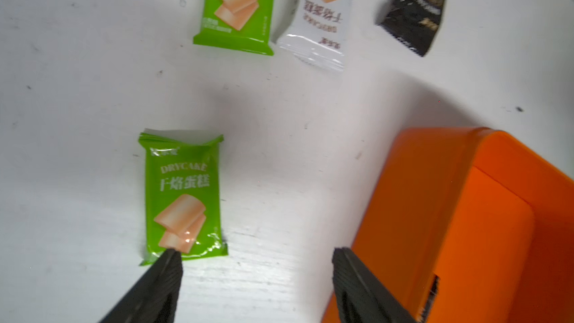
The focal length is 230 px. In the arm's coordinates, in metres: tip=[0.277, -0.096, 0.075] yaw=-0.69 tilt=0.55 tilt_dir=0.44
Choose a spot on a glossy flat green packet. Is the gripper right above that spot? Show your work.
Glossy flat green packet: pixel (181, 200)
Going straight down, the gripper lands at: (235, 207)
Error right in the picture ≈ -0.036 m
Error up in the picture ≈ 0.011 m
Picture right, in the arm's axes = (cos(yaw), sin(yaw)) = (cos(-0.69), sin(-0.69)) = (0.771, -0.637)
Picture up, in the arm's axes = (-sin(yaw), cos(yaw)) = (0.637, 0.771)
Move = error right × picture right + error up × picture up = -0.036 × (0.771, -0.637) + 0.011 × (0.637, 0.771) = (-0.021, 0.031) m
New position = tip + move = (0.277, -0.096) + (-0.021, 0.031) = (0.256, -0.065) m
Distance to move = √((-0.021)² + 0.031²) = 0.037 m
Lined up (within 0.02 m)? 0.037 ≥ 0.02, so no
